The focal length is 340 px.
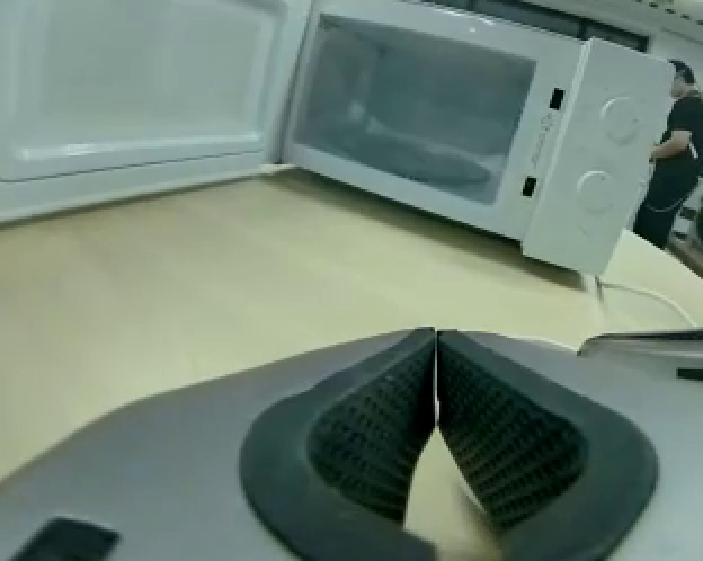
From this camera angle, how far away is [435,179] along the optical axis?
388 millimetres

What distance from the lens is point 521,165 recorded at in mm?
323

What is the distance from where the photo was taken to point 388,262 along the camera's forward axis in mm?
322

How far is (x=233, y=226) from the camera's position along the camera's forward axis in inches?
12.64

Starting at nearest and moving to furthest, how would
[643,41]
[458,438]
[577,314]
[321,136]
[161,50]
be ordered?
[458,438]
[161,50]
[577,314]
[321,136]
[643,41]

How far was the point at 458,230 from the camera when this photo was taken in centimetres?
40.9

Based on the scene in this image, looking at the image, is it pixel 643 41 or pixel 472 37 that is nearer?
pixel 472 37

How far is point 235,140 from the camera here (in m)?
0.369

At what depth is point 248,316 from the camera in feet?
0.766

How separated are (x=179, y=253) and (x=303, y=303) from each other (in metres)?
0.107

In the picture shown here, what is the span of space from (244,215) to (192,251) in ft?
0.271

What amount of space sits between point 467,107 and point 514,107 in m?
0.055

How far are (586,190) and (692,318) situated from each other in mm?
225

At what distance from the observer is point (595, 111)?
0.238 m

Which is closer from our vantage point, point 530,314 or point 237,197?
point 530,314

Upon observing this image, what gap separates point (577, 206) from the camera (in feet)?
0.946

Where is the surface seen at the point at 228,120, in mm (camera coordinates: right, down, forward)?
(-144, -168, 351)

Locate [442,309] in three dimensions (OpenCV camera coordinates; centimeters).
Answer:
(7.2, 2.5, 27.4)

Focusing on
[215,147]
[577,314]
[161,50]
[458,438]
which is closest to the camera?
[458,438]

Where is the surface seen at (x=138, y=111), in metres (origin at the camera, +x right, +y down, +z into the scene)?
(-0.197, -0.133, 0.266)

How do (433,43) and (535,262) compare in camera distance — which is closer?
(433,43)

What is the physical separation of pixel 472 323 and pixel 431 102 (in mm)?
255

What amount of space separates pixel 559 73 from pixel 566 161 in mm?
99
